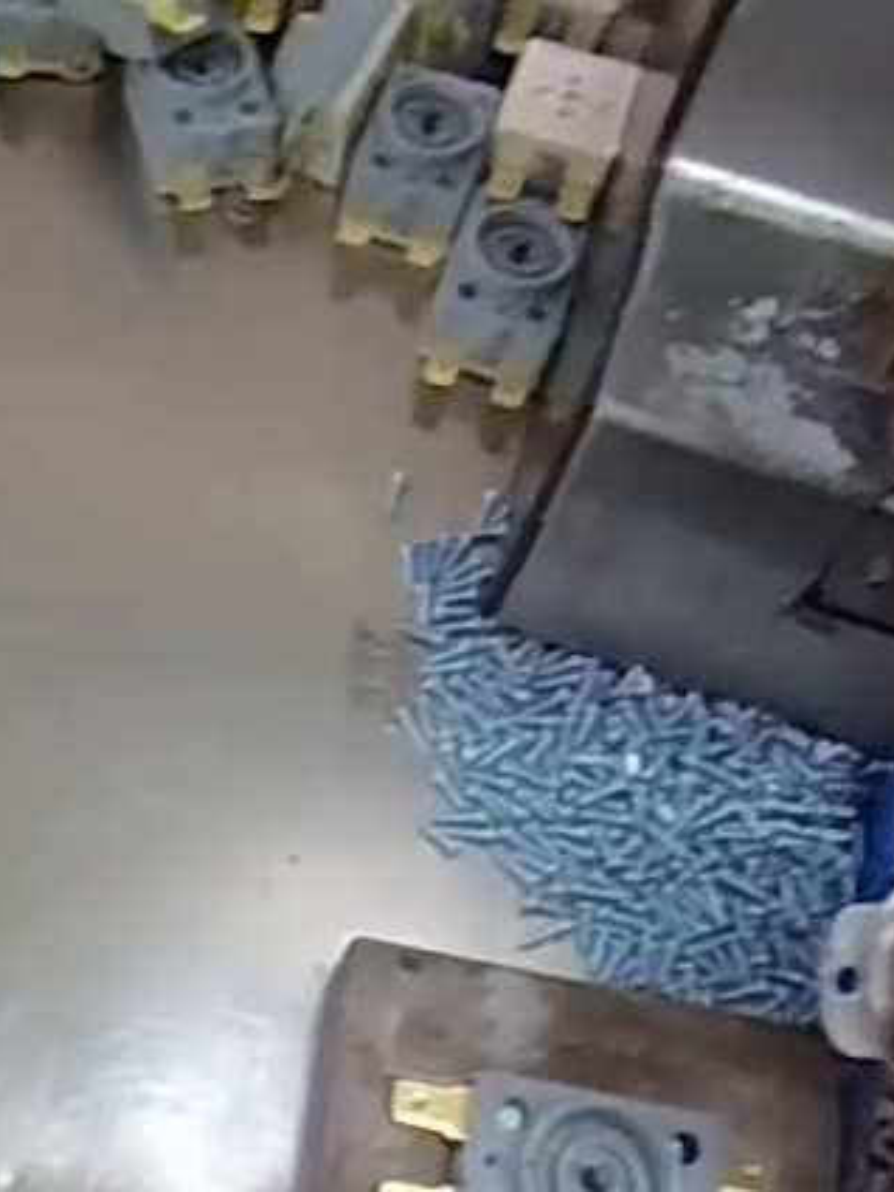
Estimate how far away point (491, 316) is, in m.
0.339
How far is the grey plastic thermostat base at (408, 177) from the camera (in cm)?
36.0
